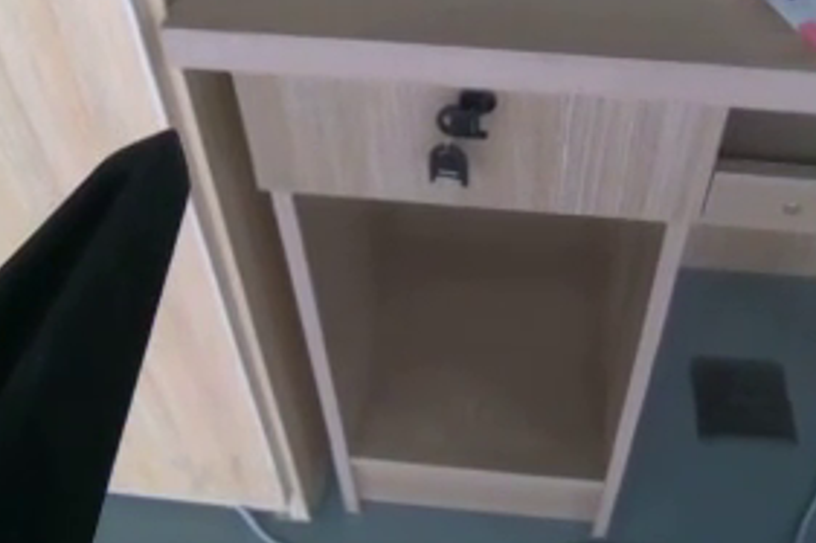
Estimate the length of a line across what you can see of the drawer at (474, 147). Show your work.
Physical size: about 28.4 cm
Endpoints: (247, 131), (713, 165)
Size in pixels = sqrt((713 - 247)^2 + (165 - 131)^2) = 467 px
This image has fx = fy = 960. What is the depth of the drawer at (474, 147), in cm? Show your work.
Depth = focal length * physical size / size in pixels = 960 * 28.4 / 467 = 58.4 cm
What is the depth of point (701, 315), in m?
1.175
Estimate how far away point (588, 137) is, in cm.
56.5
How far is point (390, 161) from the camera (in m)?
0.590
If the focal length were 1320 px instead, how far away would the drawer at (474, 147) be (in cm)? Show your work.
Depth = focal length * physical size / size in pixels = 1320 * 28.4 / 467 = 80.3 cm
